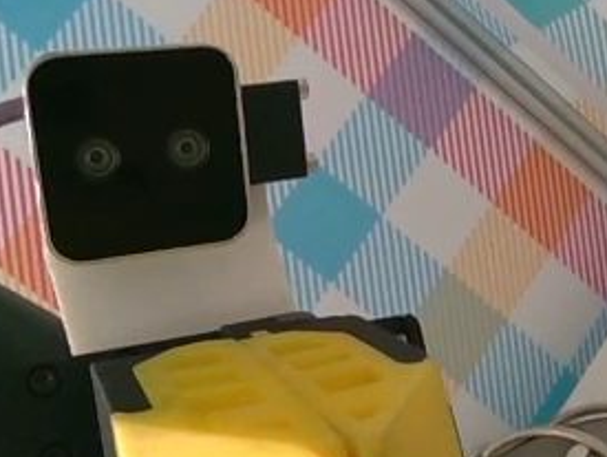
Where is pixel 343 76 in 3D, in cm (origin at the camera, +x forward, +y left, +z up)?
(87.6, -4.1, 15.3)

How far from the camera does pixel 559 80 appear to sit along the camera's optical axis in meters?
0.875

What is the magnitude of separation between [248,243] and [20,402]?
0.180 ft

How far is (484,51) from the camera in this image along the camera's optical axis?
88.9 cm

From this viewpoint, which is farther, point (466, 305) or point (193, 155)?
point (466, 305)

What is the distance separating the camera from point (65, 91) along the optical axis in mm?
170

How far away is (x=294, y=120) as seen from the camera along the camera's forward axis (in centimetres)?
19.5

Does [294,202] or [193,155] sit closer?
[193,155]

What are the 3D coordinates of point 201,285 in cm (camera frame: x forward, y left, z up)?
(18.4, 2.1, -1.2)

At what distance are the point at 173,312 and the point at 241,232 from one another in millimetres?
22

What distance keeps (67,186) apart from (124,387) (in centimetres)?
5.2

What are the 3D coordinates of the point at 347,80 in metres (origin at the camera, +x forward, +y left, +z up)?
(0.878, -0.046, 0.149)

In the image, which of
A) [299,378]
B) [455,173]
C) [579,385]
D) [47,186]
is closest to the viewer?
[299,378]

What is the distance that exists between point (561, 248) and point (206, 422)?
857 millimetres

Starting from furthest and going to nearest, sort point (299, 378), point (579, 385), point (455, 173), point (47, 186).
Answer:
point (455, 173)
point (579, 385)
point (47, 186)
point (299, 378)

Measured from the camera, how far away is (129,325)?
0.181 m

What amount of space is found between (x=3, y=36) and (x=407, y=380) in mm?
764

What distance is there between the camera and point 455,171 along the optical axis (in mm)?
897

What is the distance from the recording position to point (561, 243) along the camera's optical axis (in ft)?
3.026

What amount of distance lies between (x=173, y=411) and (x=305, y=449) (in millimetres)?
26

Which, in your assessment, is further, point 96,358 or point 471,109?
point 471,109

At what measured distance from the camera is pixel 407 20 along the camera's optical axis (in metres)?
0.895

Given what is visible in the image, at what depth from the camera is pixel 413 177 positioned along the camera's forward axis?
886mm
